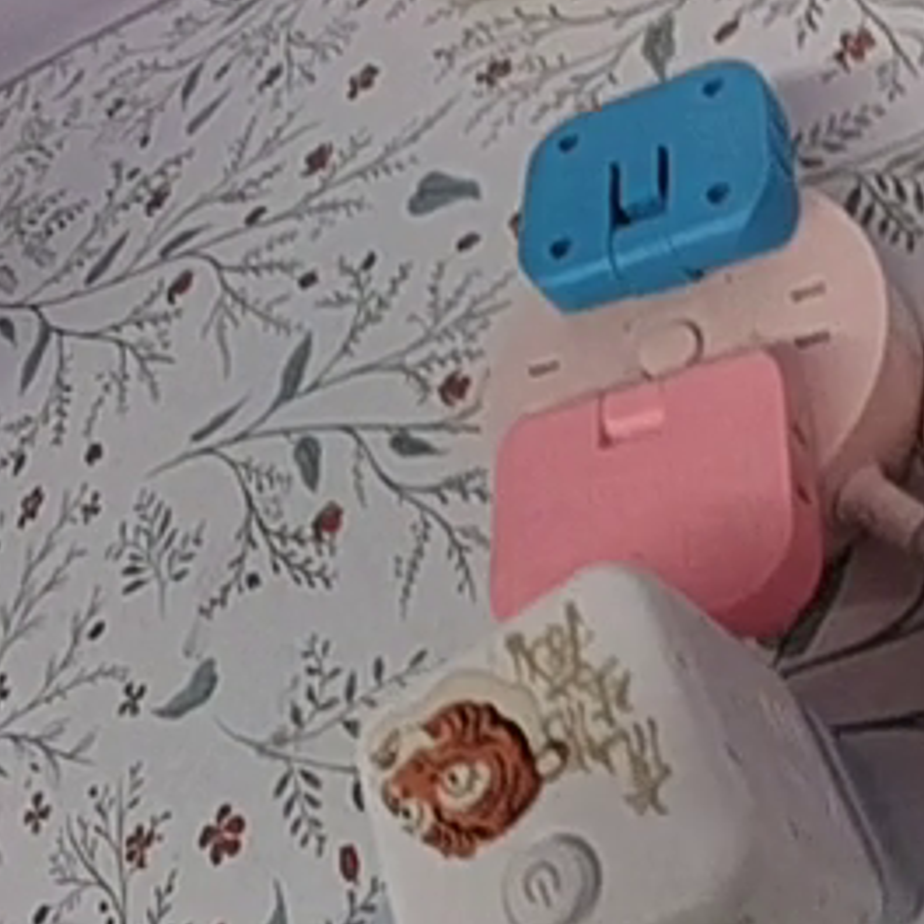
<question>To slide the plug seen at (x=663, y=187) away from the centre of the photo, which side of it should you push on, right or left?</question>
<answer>Left.</answer>
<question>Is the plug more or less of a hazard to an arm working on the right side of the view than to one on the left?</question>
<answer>More.</answer>
